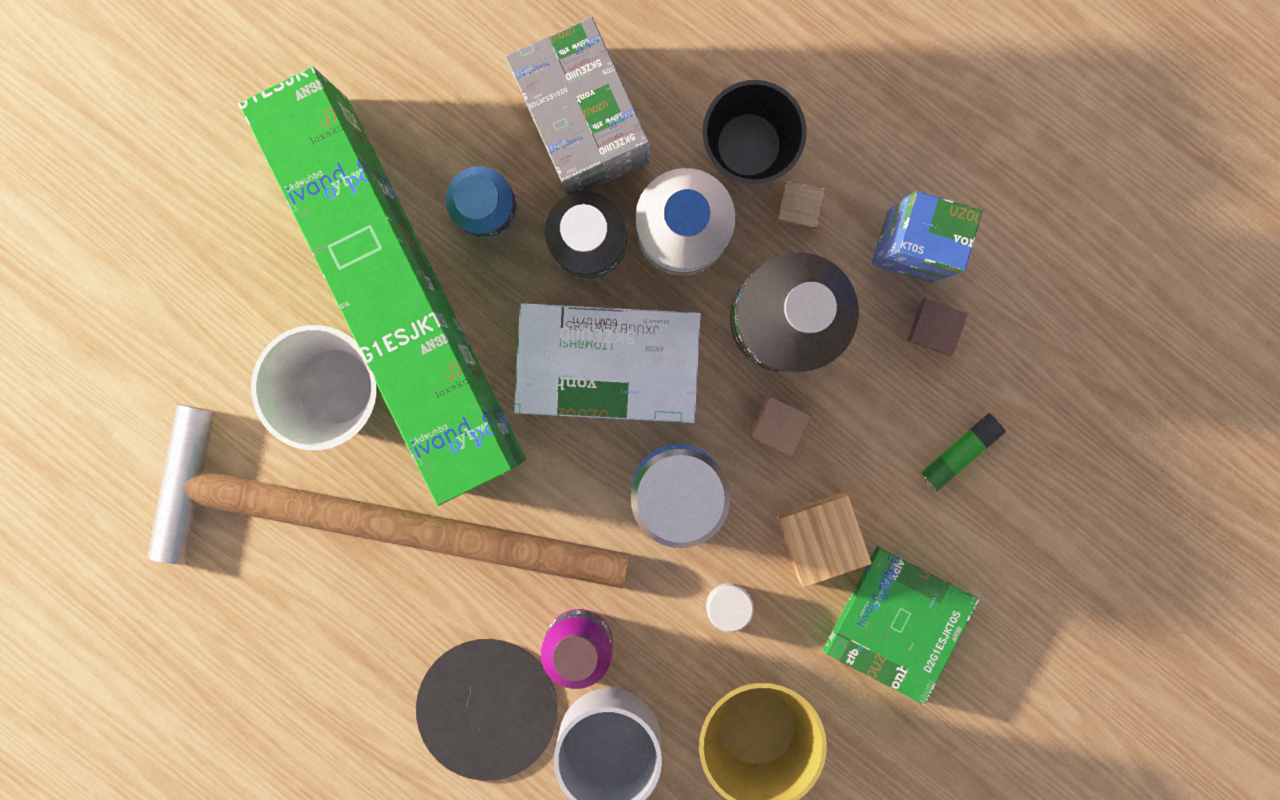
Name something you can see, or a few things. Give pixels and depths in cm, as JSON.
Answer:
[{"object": "bottle", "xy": [586, 234], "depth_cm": 160.8}]

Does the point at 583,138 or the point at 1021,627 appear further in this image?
the point at 1021,627

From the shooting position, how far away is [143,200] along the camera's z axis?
1.76 m

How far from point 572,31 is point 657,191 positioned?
11.7 cm

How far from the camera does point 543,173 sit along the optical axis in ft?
5.77

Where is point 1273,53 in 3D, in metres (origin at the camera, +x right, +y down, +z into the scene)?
(0.449, -0.246, 1.757)

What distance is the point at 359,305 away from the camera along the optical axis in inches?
61.83

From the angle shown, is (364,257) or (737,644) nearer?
(364,257)

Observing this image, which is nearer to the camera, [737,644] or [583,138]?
[583,138]

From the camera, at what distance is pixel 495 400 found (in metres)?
1.74

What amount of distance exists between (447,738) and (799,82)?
0.53 metres

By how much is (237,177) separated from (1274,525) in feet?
2.55

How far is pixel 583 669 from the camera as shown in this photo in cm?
166.4

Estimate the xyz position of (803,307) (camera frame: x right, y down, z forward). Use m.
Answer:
(0.096, -0.054, 1.459)

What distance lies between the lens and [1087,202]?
1.76 m

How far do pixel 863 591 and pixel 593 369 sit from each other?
24.8cm

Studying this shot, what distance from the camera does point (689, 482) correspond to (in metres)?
1.64

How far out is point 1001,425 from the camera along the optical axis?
1743 mm
